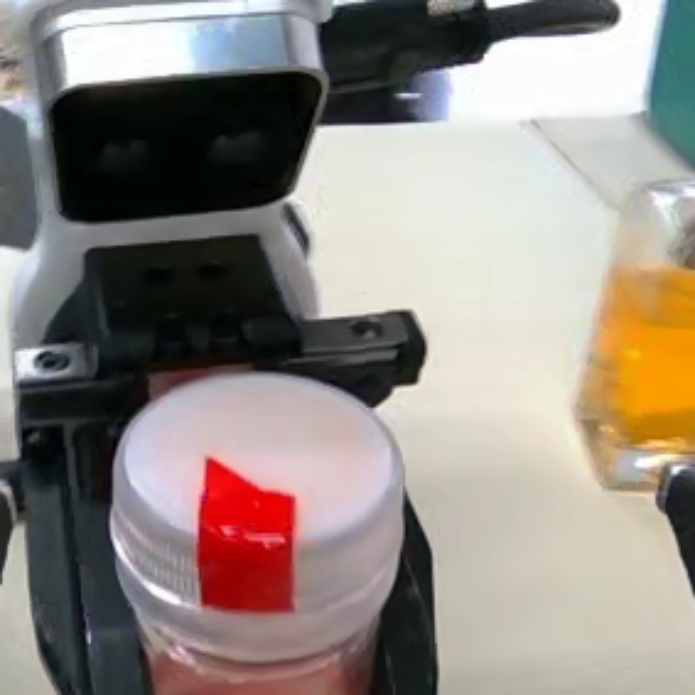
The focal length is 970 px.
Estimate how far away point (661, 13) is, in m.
0.65
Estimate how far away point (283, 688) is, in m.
0.12
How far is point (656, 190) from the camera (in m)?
0.37
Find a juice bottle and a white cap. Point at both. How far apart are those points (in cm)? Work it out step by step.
Juice bottle: at (256, 482), depth: about 10.5 cm
White cap: at (293, 435), depth: about 11.3 cm
Offset in the image plane: about 0.7 cm
Depth offset = 11.3 - 10.5 = 0.8 cm
Straight-line distance = sqrt(offset in the image plane^2 + depth offset^2) = sqrt(0.7^2 + 0.8^2) = 1.1 cm
